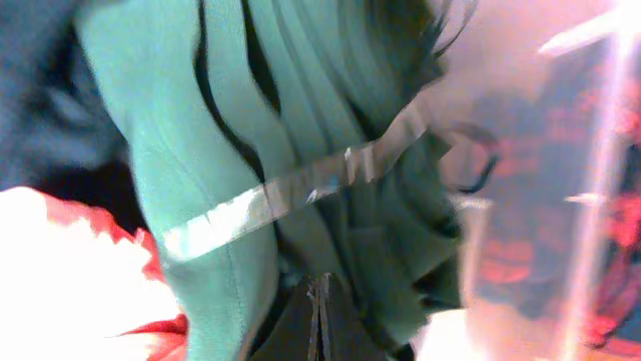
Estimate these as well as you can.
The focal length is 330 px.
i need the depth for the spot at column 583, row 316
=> Depth: 0.212 m.
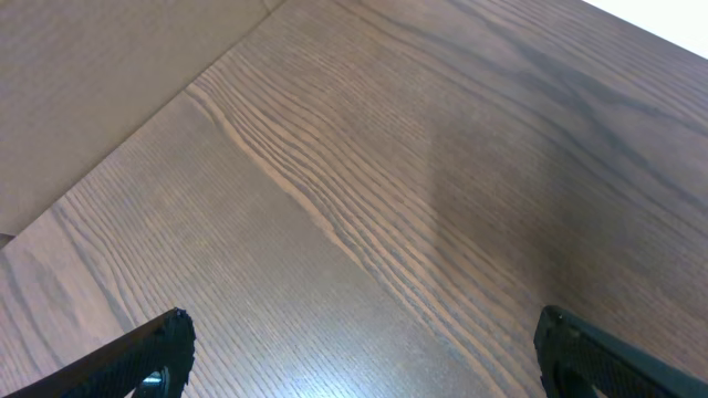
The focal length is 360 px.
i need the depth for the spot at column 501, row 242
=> Depth: 0.297 m.
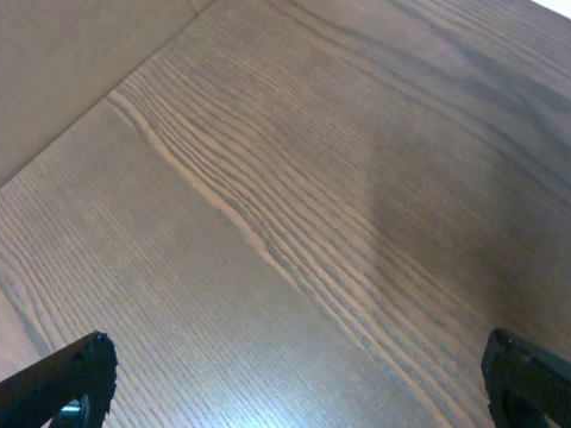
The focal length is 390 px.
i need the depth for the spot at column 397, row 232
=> Depth: 0.310 m.
